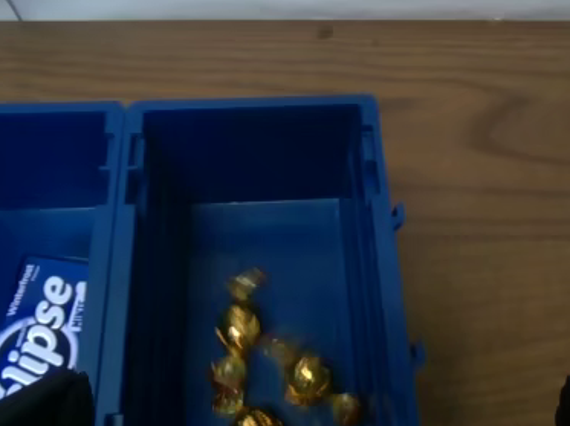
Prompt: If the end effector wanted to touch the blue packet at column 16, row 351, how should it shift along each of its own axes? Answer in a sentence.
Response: Move 117 millimetres to the left, 55 millimetres down and 63 millimetres forward.

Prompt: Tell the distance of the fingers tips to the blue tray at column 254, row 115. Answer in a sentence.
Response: From the fingertips, the distance to the blue tray at column 254, row 115 comes to 130 millimetres.

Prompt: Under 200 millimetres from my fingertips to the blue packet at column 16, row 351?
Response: yes

